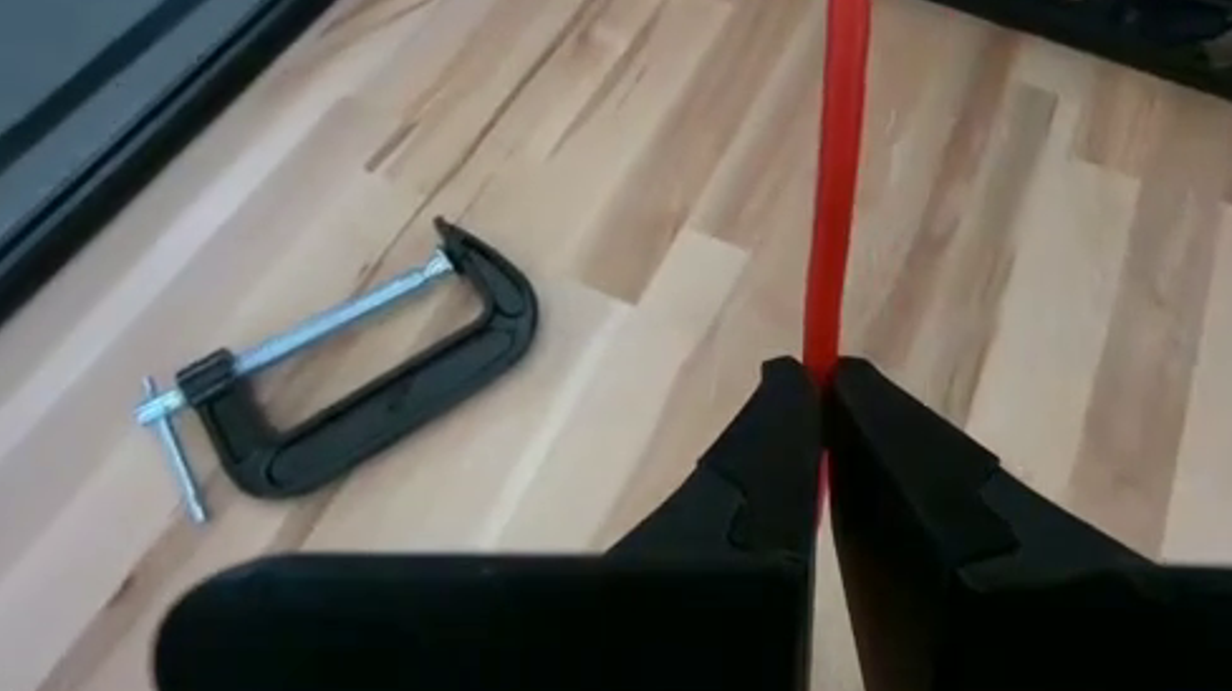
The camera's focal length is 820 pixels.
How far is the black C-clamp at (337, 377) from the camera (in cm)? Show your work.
True size ≈ 17.0 cm
Edges: (177, 471), (518, 273)
Size in the image = √((518 - 177)² + (471 - 273)²) = 394 px
Distance = focal length × true size / size in the image = 820 × 17.0 / 394 = 35.4 cm
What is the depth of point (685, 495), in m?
0.068
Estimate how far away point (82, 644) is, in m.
0.324
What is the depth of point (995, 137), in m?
0.467
